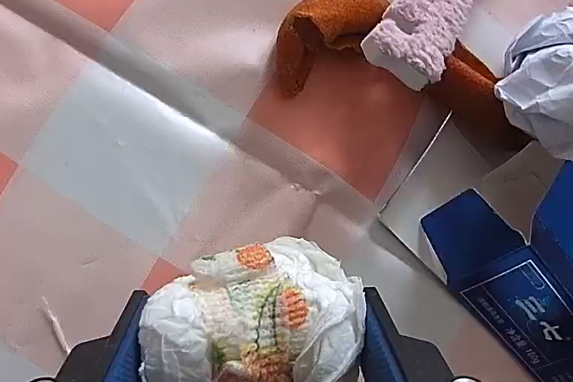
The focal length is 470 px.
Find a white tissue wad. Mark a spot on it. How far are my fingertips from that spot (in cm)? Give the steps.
Where the fingertips would meet: at (254, 309), depth ≈ 13.1 cm
White tissue wad: at (262, 316), depth ≈ 9.8 cm
Forward = object depth − fingertip depth = 9.8 − 13.1 = -3.3 cm
Right of the fingertips ≈ 0.2 cm
Down from the fingertips ≈ -0.7 cm
Straight-line distance = √(forward² + right² + down²) = √((-3.3)² + 0.2² + (-0.7)²) = 3.4 cm
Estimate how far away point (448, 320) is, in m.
0.163
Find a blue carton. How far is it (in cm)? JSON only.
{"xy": [571, 285], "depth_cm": 13.8}
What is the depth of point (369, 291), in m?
0.112
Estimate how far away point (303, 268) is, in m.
0.108
